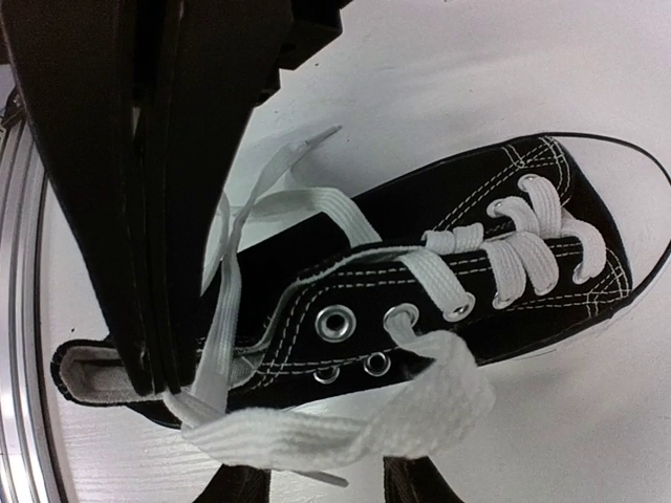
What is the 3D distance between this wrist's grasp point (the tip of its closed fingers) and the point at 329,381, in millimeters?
20

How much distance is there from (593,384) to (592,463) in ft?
0.119

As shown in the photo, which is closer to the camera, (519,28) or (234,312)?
(234,312)

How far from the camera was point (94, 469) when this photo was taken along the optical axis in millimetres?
145

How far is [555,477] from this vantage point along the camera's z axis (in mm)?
110

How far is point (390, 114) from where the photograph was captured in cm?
18.0

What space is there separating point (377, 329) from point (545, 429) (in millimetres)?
99

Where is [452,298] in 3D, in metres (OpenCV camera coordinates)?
(0.032, 0.012, 0.089)

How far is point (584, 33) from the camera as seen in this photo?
18.0 cm

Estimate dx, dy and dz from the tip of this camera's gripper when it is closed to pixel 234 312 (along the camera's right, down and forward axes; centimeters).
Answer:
(-3.2, -3.2, 1.8)

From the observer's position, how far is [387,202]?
13.2 centimetres

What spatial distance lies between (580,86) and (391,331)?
0.197 metres

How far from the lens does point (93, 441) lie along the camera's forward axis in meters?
0.151

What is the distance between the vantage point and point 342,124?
0.183 metres

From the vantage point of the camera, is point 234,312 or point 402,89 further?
point 402,89

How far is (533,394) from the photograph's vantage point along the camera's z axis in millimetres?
125

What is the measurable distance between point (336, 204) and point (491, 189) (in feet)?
0.188

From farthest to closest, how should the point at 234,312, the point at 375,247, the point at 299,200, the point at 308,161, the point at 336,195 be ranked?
the point at 308,161 > the point at 299,200 > the point at 336,195 > the point at 234,312 > the point at 375,247

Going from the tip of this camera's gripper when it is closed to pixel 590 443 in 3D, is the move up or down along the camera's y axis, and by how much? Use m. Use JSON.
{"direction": "down", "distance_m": 0.031}

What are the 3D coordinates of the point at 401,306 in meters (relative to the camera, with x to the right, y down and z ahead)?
(0.018, 0.014, 0.089)

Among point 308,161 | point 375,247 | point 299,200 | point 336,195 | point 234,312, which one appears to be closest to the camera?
point 375,247

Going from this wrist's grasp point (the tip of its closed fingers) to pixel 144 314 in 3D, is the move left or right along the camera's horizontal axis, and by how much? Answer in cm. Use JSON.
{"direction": "left", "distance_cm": 3.5}

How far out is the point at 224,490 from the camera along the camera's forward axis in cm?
6.0

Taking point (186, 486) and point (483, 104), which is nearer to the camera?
point (186, 486)

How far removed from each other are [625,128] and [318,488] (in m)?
0.247

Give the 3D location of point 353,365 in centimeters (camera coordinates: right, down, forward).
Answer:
(0.8, 3.6, 11.0)

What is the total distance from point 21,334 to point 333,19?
248 millimetres
